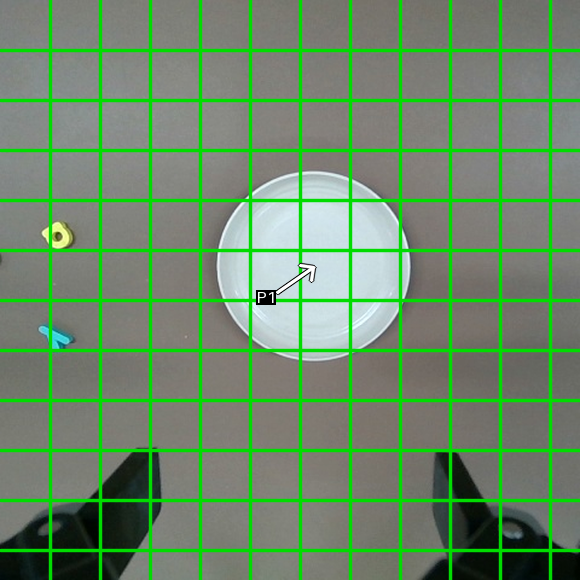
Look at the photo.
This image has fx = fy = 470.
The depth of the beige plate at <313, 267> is 499mm.
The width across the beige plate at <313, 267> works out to 200mm.
